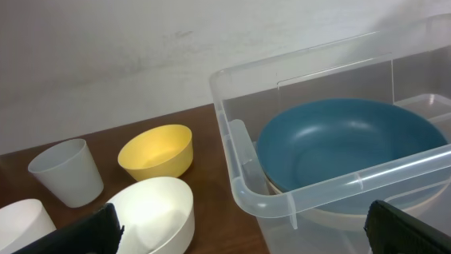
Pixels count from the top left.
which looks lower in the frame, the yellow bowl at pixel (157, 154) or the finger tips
The finger tips
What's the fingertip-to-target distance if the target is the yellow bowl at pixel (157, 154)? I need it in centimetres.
Approximately 38.3 cm
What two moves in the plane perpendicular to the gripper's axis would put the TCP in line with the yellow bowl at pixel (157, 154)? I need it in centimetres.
Left: 15.3 cm / down: 17.1 cm
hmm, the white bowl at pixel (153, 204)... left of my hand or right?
Left
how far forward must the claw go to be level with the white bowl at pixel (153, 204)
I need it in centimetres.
Approximately 18.8 cm
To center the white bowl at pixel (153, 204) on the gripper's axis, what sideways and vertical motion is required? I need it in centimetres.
Left: 12.1 cm / down: 17.1 cm
